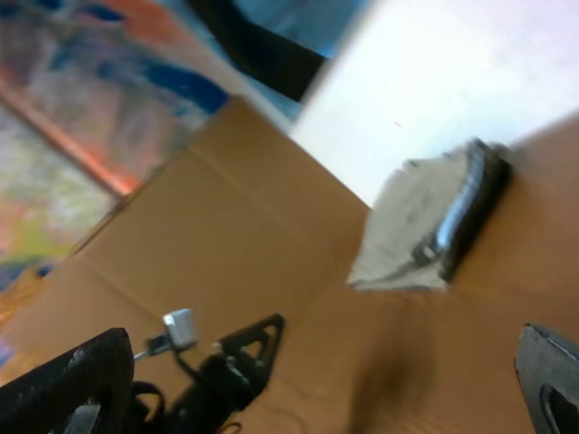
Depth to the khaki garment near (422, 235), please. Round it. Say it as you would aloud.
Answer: fifty-seven centimetres
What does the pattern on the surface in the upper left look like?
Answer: It has blurry, irregular patches of blue, orange and yellow.
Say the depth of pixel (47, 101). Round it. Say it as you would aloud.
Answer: ninety-eight centimetres
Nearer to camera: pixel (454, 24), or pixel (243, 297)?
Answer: pixel (454, 24)
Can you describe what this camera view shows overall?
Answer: The view is tilted and blurry, showing a brown surface with a crumpled bundle of beige, dark and blue material lying near a white area. A black mechanical device with cables is at the lower left, and a colourful surface fills the upper left. Dark gripper fingers show at the lower left and right edges.
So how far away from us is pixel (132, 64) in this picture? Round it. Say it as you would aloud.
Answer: one hundred four centimetres
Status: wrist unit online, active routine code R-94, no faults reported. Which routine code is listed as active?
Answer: R-94
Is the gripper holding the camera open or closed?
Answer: The gripper is open, with its fingers spread wide apart.
